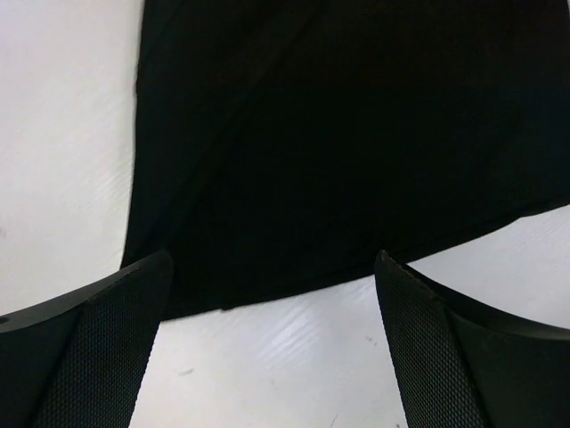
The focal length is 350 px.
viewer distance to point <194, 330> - 0.27 m
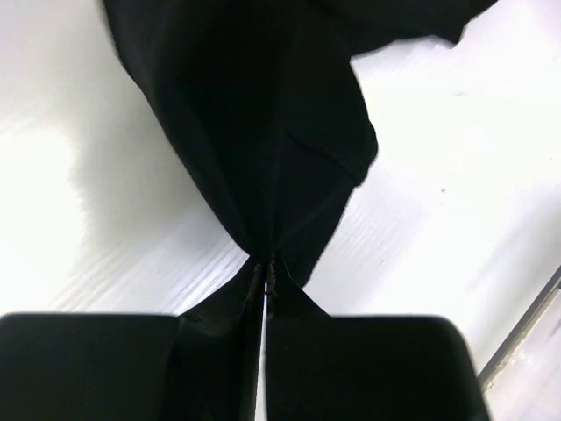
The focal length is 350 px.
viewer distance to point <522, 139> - 0.30 m
